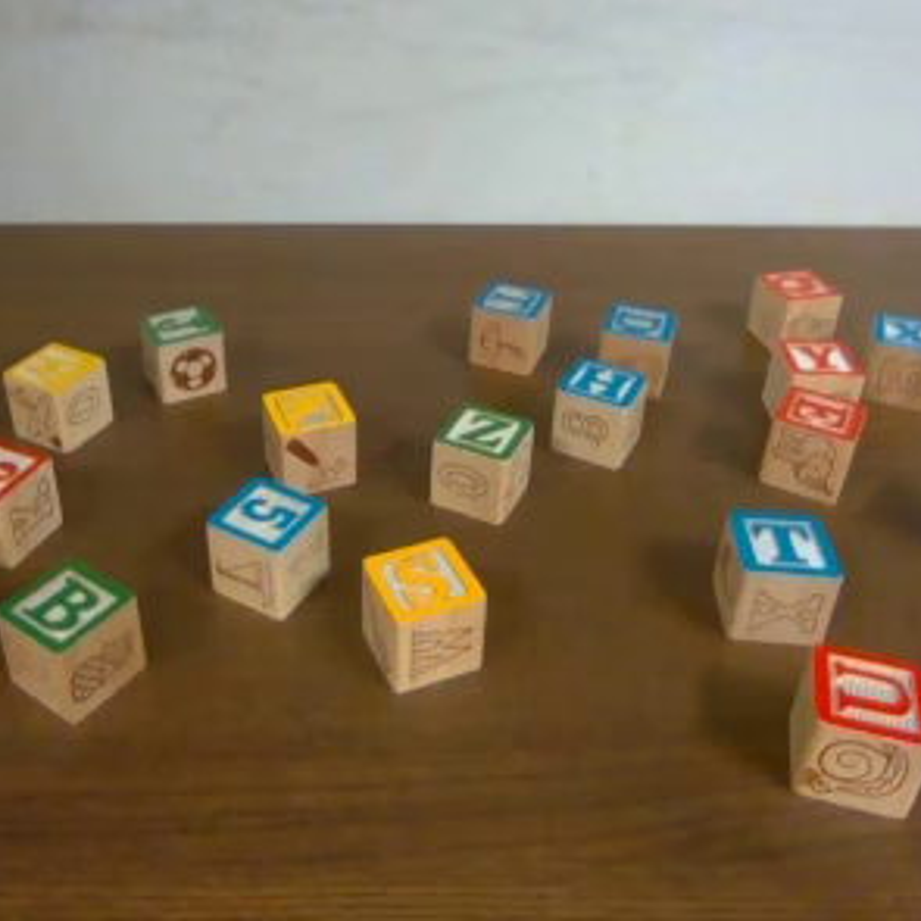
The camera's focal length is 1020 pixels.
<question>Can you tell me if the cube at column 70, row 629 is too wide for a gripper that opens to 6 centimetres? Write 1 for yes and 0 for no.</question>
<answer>0</answer>
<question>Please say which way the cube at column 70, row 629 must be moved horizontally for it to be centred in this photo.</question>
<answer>Right.</answer>
